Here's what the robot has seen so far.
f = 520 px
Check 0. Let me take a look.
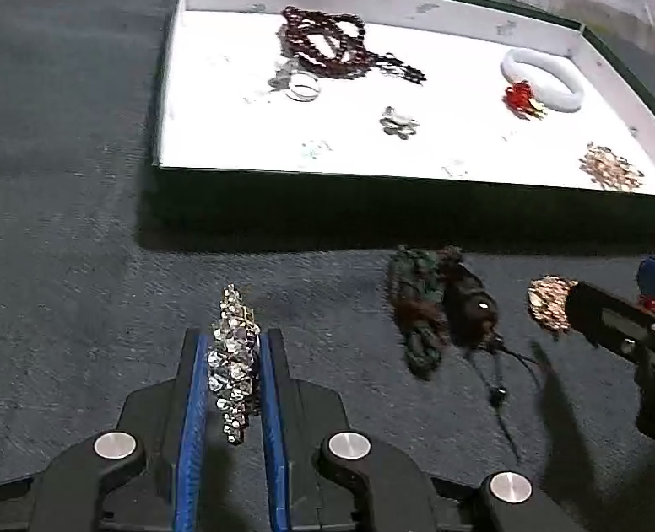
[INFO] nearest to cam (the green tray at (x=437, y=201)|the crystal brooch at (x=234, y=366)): the crystal brooch
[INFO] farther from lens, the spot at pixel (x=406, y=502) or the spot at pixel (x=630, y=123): the spot at pixel (x=630, y=123)
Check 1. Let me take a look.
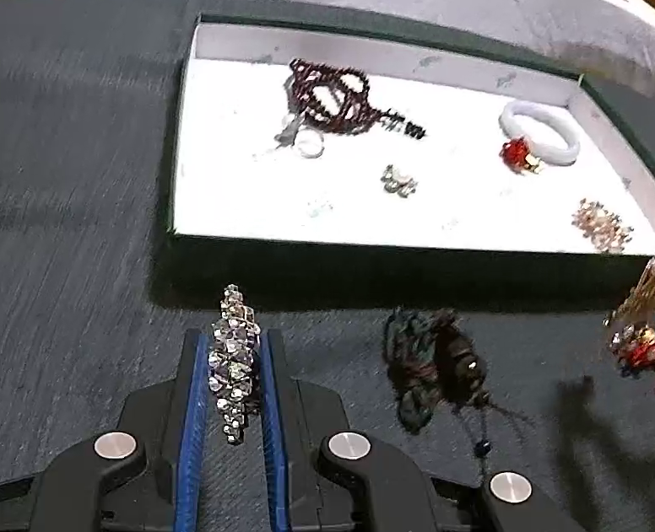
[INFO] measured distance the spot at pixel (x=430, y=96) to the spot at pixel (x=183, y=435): 33.7 centimetres
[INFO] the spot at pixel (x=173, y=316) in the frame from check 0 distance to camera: 17.5 centimetres
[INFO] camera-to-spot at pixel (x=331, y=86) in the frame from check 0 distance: 28.2 centimetres
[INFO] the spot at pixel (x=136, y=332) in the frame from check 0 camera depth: 16.8 centimetres
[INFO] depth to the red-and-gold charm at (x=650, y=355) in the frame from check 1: 23.7 centimetres
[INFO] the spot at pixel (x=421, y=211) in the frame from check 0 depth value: 20.5 centimetres
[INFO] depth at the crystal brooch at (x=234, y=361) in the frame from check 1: 12.2 centimetres
